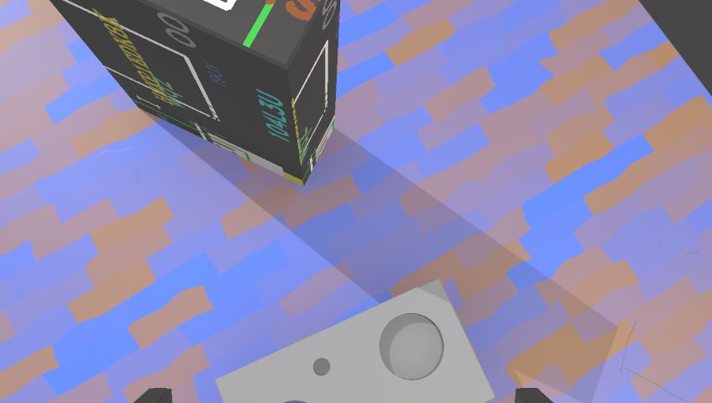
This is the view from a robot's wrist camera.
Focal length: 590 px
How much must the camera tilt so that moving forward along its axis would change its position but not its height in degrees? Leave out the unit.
77
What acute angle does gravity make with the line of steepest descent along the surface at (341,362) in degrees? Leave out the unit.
90
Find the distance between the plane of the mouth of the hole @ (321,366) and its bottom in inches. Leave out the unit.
0.2
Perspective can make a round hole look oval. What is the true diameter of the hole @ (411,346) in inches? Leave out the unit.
0.9
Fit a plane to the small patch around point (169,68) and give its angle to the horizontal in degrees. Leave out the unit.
90
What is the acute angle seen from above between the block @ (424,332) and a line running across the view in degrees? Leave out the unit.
24
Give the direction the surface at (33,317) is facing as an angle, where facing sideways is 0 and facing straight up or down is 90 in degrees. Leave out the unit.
90
